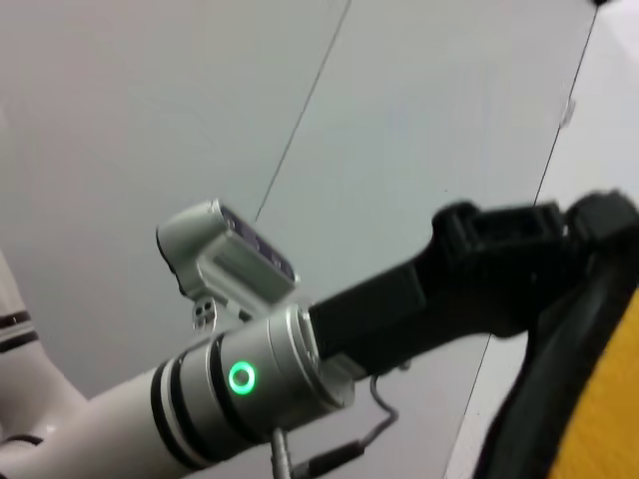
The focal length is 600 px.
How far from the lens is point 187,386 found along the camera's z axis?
0.975 feet

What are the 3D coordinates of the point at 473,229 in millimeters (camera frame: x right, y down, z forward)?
(63, -5, 257)

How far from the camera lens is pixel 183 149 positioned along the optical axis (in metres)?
0.684

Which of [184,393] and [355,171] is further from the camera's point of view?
[355,171]

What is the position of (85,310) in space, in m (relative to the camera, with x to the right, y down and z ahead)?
(-0.250, 0.073, 0.632)

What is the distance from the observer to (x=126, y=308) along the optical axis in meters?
0.650

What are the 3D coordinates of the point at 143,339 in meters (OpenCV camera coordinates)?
(-0.197, 0.107, 0.655)

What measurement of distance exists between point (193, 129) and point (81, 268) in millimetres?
196

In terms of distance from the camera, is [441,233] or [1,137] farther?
[1,137]

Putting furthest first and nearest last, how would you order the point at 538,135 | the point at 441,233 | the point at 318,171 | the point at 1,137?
the point at 538,135
the point at 318,171
the point at 1,137
the point at 441,233

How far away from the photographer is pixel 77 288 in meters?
0.629

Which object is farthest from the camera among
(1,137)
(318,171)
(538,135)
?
(538,135)

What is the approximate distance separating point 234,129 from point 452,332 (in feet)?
1.598

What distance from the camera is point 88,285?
2.080 ft

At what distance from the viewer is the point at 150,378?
309 mm

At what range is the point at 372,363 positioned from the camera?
0.298 meters

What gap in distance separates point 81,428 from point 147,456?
0.135 ft

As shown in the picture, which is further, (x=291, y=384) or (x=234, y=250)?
(x=234, y=250)

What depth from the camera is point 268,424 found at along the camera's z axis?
11.58 inches

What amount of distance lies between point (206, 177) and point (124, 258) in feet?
0.423

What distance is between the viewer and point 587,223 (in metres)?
0.268

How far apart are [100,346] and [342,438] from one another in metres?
0.304

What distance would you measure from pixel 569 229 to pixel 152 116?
20.44 inches
